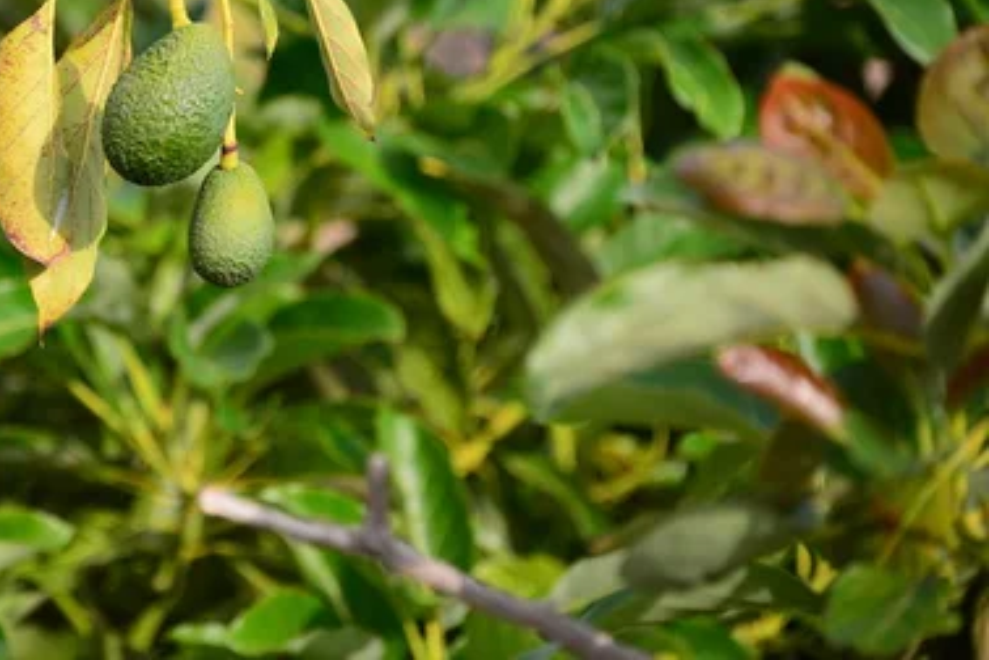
the green leaf at x=671, y=333 longest dimension: 134 mm
distance from the leaf at x=82, y=158 to the small avocado at x=171, y=108: 83 mm
est. length of the small avocado at x=171, y=108: 70 mm
